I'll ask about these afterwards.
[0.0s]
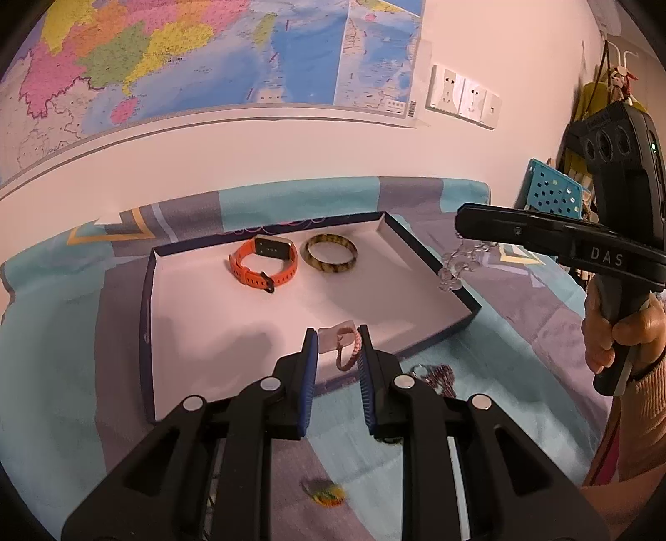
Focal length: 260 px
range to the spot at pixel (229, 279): 24.8 cm
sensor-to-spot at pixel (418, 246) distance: 30.0 cm
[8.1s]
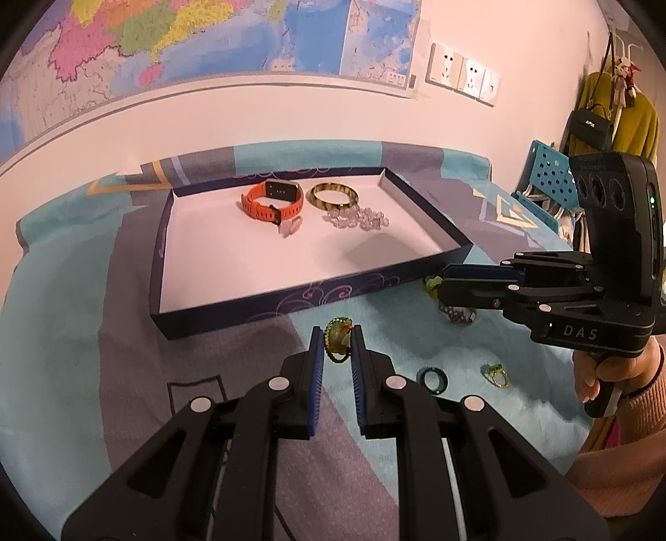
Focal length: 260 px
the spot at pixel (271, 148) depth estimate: 34.6 cm
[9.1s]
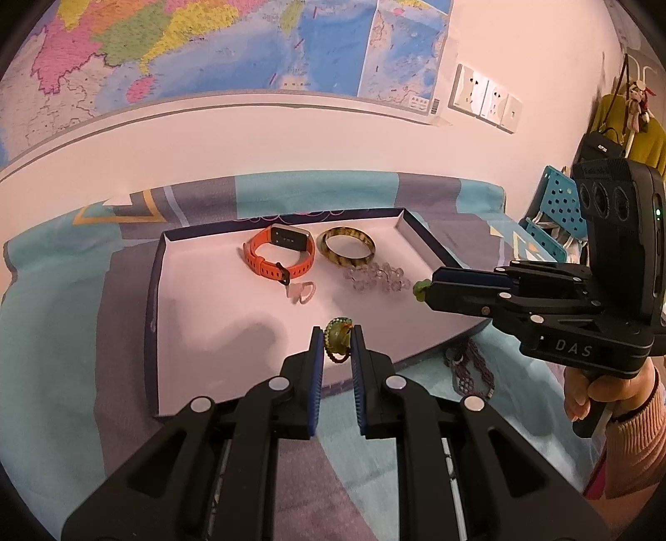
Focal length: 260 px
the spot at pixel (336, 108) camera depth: 29.3 cm
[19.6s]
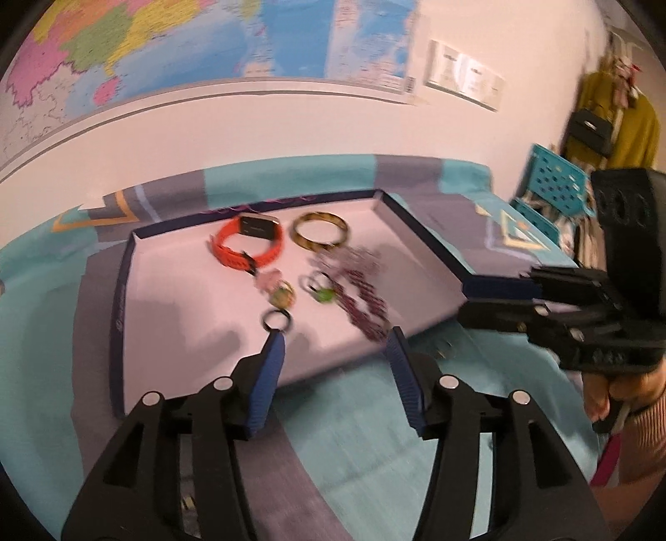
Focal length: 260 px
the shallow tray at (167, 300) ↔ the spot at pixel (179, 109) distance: 21.7 cm
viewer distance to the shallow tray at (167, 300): 18.4 cm
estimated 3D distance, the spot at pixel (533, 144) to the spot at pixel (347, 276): 84.9 cm
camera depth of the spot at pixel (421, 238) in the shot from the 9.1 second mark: 30.8 cm
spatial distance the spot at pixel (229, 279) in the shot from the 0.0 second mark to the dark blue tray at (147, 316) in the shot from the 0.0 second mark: 9.6 cm
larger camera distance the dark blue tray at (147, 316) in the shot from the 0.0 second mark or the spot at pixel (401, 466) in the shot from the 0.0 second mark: The dark blue tray at (147, 316) in the shot from the 0.0 second mark
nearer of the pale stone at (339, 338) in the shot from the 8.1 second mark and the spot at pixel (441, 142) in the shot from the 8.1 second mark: The pale stone at (339, 338) in the shot from the 8.1 second mark
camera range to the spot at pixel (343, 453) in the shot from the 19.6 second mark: 12.8 cm
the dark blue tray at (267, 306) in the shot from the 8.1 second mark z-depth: 17.5 cm
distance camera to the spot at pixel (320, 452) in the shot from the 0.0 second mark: 14.3 cm
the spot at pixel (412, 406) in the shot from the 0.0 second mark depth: 6.7 cm
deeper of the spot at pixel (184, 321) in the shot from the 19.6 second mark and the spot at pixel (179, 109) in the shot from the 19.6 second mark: The spot at pixel (179, 109) in the shot from the 19.6 second mark
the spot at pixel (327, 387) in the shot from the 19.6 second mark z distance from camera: 16.0 cm
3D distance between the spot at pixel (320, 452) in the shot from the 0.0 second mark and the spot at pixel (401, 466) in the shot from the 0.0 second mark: 5.9 cm
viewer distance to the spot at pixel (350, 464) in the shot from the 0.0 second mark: 13.8 cm
